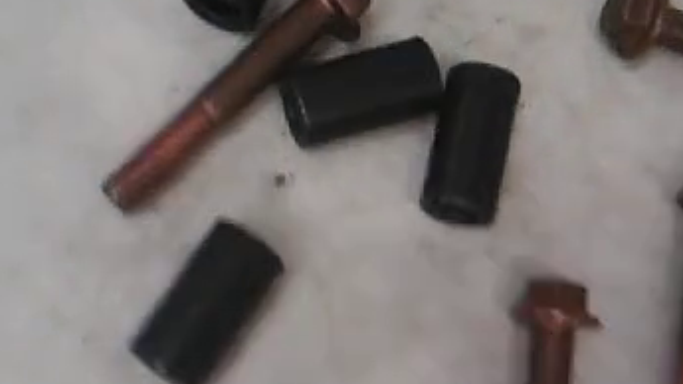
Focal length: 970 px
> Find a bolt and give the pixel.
(553, 375)
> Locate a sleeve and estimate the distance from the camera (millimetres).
(208, 305), 196 mm
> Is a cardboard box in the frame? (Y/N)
N
